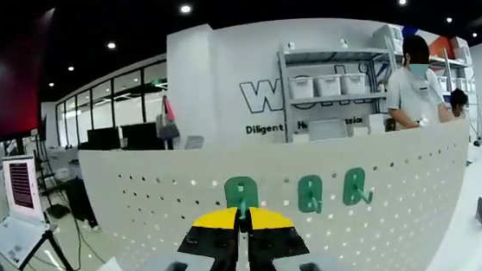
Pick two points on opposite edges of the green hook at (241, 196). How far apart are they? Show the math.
Real size ~ 2.4 cm
Edge pixels: (225, 199), (257, 195)
Apparent size = sqrt((257 - 225)**2 + (199 - 195)**2) = 32 px
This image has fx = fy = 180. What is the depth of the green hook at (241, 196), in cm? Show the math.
Distance = focal length * real size / apparent size = 180 * 2.4 / 32 = 13.5 cm
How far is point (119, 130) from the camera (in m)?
3.371
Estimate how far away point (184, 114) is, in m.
2.492
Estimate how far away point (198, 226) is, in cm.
7.8
